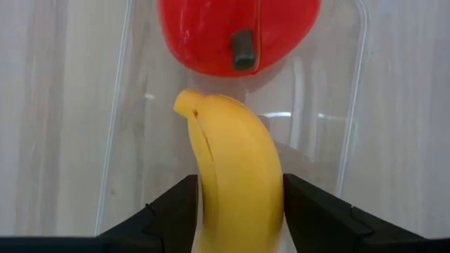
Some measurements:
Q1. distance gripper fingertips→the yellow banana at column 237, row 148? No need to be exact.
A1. My estimate: 2 cm.

